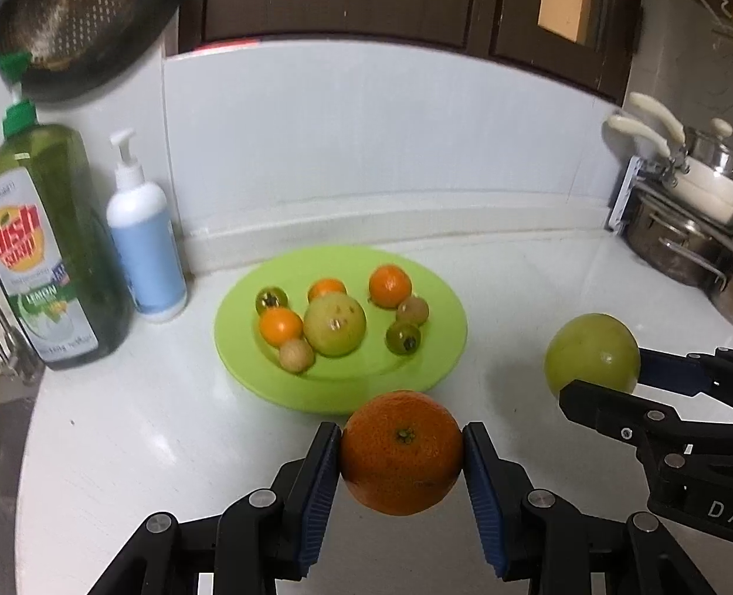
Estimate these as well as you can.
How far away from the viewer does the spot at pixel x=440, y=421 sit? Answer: ~10.4 cm
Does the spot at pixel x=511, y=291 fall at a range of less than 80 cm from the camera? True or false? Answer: true
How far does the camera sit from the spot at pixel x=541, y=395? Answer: ~26.4 cm
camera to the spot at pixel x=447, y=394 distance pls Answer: ~26.5 cm
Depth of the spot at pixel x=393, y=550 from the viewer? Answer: ~16.8 cm
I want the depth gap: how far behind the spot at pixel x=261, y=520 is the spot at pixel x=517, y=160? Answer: ~40.1 cm
